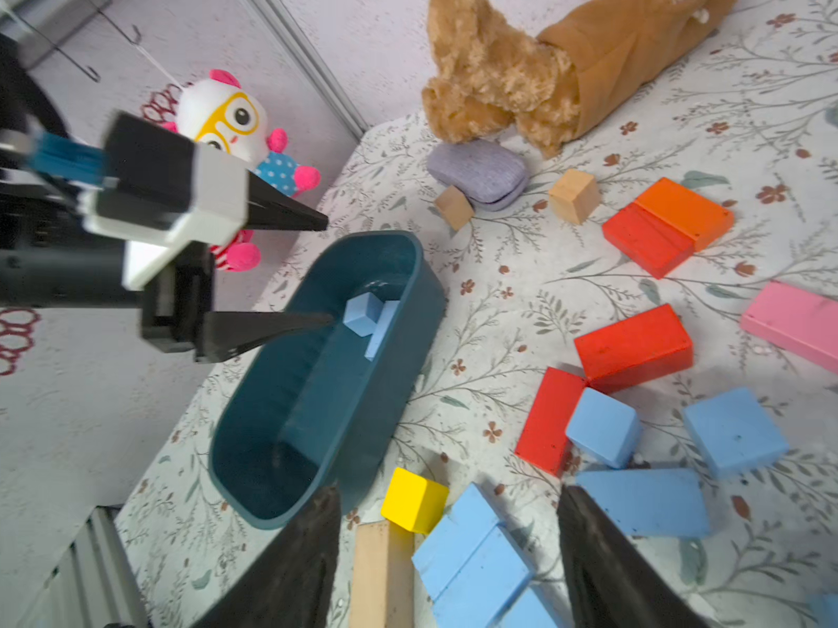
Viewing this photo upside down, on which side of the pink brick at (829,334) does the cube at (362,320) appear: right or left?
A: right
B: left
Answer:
A
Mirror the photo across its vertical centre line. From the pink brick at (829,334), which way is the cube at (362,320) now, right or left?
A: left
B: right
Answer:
B
